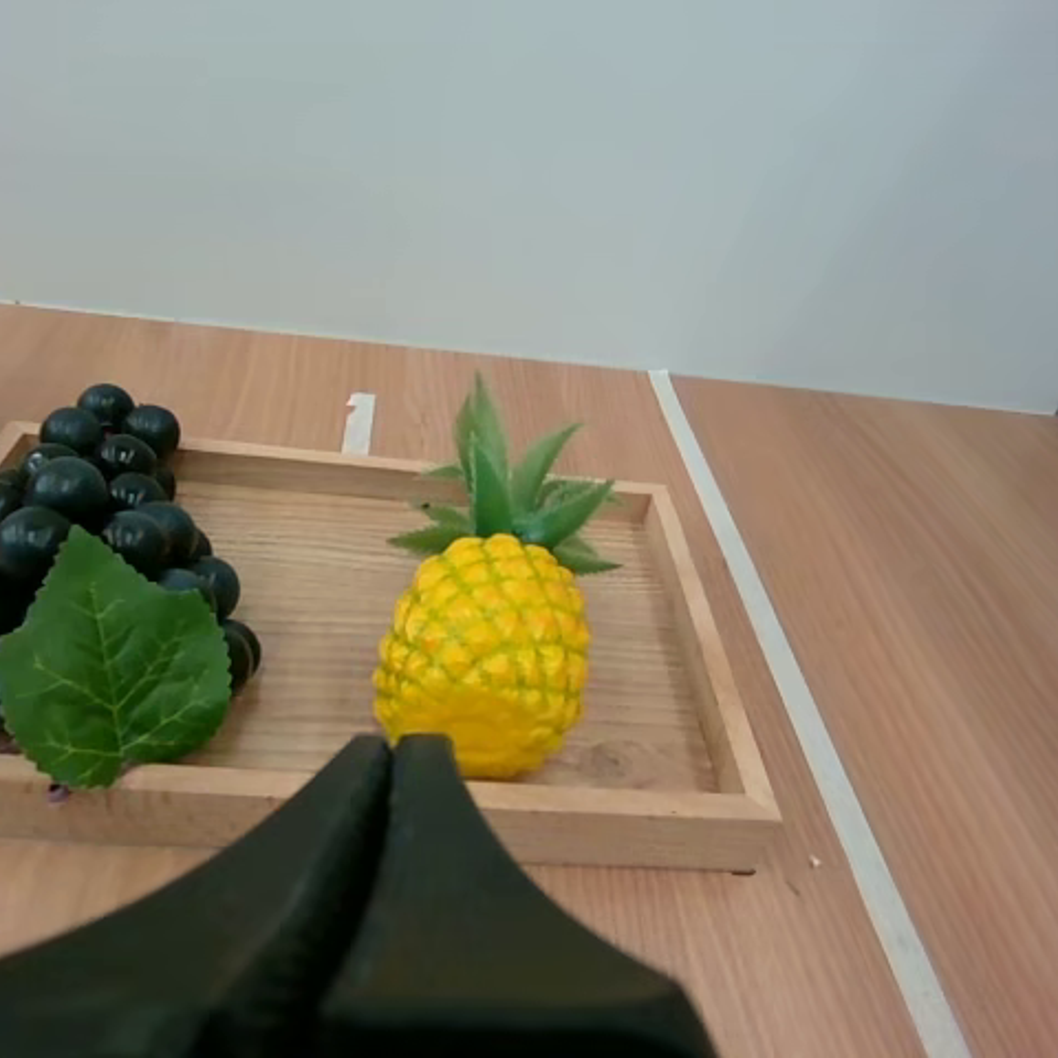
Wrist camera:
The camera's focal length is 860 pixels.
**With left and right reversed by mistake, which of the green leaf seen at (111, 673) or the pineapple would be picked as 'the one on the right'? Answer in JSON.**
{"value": "the green leaf"}

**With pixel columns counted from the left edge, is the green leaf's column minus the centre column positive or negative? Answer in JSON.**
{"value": "negative"}

